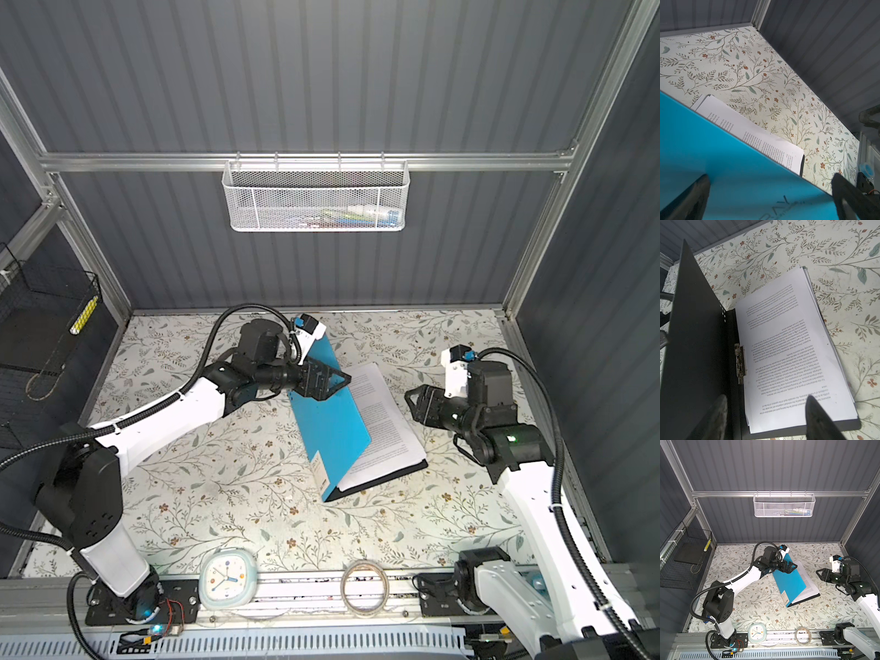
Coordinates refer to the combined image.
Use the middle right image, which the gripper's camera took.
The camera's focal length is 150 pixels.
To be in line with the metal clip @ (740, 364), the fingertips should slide 6.2 centimeters left.
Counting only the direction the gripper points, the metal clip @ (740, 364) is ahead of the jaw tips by 22.6 centimeters.
